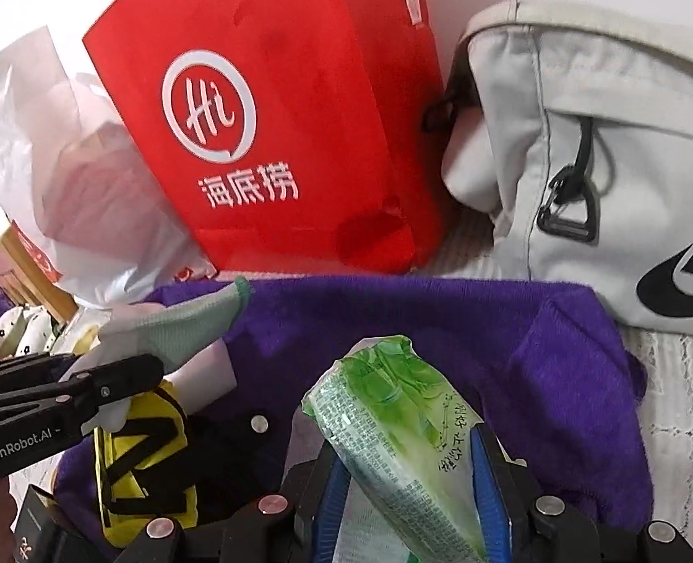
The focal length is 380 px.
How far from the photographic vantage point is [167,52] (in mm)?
199

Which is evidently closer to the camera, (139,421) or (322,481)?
(322,481)

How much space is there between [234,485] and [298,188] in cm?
18.4

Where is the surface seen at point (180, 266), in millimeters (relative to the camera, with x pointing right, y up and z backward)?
(-173, 19, -372)

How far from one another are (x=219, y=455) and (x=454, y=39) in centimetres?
32.1

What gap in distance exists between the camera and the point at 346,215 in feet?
0.798

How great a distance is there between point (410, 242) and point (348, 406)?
0.163 meters

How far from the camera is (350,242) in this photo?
0.852ft

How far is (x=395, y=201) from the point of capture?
227mm

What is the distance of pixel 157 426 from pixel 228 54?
0.219 m

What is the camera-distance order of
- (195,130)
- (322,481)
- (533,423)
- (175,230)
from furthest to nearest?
(175,230)
(195,130)
(533,423)
(322,481)

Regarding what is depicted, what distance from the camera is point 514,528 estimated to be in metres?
0.059

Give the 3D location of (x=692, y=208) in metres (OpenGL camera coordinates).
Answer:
(0.156, 0.042, -0.120)

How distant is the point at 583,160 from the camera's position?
0.153 metres

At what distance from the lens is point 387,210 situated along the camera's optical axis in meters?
0.231

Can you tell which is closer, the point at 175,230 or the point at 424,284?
the point at 424,284

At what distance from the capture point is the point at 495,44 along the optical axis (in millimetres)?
155

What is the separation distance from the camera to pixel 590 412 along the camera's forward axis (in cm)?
12.7

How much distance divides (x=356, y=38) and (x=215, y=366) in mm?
206

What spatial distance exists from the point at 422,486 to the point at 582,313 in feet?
0.392

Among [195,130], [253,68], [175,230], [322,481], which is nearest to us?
[322,481]

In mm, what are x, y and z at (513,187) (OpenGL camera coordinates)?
(92, 56, -197)

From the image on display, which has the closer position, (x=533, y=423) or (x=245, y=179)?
(x=533, y=423)
